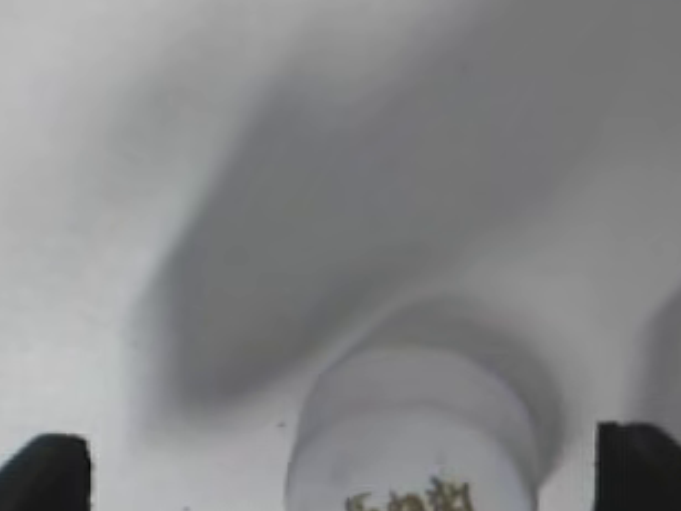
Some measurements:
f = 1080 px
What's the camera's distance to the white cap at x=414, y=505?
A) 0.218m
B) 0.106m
B
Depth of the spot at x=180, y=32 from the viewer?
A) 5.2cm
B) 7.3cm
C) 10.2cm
C
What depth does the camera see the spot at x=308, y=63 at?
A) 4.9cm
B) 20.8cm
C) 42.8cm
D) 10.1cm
D
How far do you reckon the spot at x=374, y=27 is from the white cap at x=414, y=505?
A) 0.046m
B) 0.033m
A
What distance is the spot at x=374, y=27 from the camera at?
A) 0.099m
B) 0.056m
A
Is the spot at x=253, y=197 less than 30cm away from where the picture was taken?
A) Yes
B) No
A
